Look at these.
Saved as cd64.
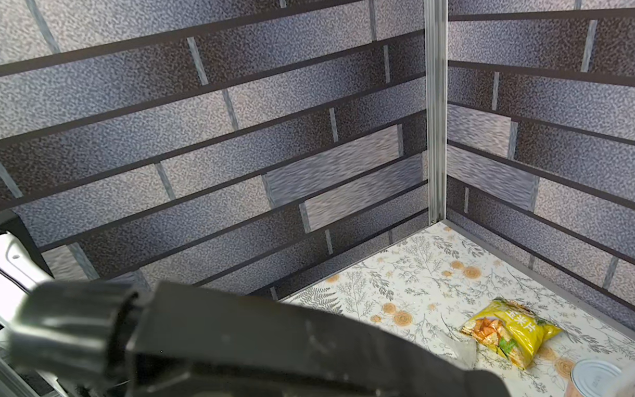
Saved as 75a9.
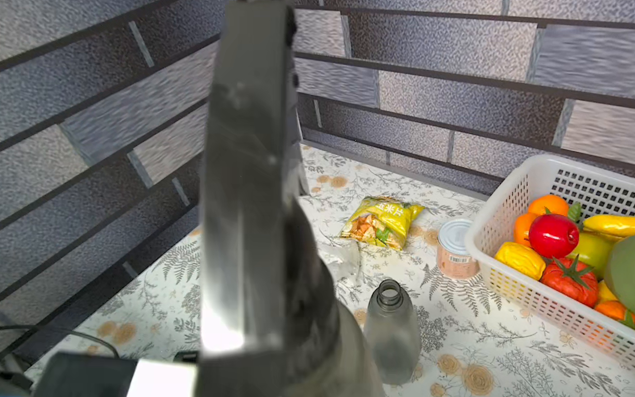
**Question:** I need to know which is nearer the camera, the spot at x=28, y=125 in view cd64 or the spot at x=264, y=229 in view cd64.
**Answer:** The spot at x=28, y=125 in view cd64.

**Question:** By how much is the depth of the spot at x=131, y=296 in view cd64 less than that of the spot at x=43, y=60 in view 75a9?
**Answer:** 0.50 m.

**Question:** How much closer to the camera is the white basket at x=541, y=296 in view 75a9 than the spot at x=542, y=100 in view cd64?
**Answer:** 0.20 m.

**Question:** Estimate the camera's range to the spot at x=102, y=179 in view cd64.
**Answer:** About 0.63 m.

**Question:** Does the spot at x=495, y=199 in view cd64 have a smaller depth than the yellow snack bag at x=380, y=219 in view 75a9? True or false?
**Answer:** False.

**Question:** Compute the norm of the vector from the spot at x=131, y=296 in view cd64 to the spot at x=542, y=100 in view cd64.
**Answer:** About 0.75 m.

